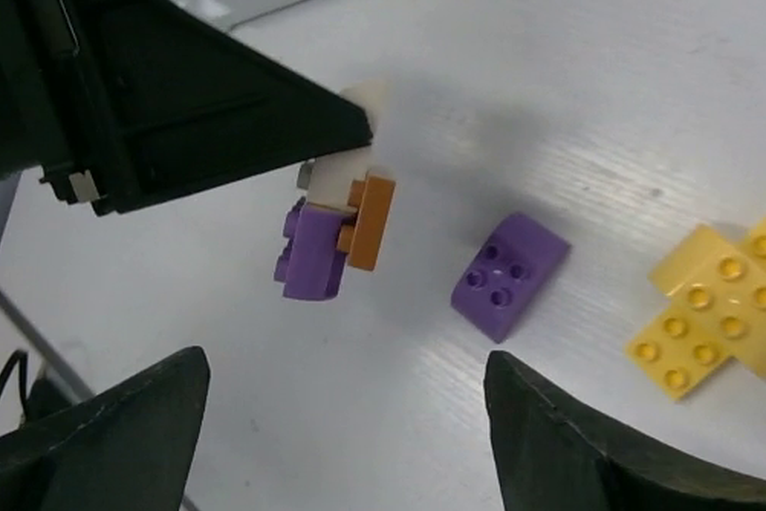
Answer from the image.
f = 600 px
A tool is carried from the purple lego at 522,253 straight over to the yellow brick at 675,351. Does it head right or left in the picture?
Right.
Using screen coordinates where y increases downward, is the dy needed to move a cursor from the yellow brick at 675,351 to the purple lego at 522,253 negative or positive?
Negative.
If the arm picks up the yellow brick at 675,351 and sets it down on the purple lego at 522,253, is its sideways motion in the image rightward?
No.
